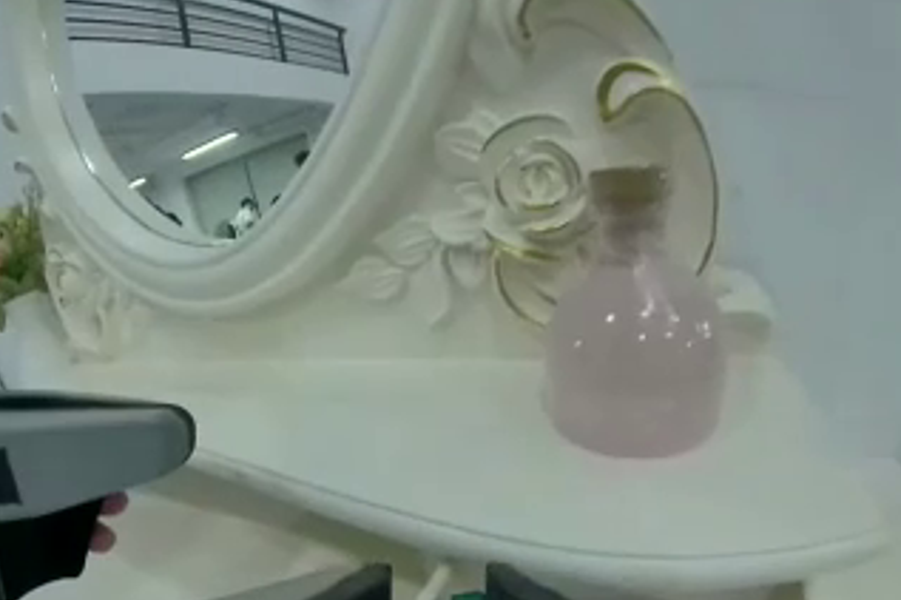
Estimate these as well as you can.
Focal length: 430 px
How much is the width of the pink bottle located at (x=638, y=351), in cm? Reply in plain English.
Side to side, the width of the pink bottle located at (x=638, y=351) is about 6.2 cm.
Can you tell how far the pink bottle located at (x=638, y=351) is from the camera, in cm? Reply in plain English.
The estimated depth of the pink bottle located at (x=638, y=351) from the camera is 14.4 cm.
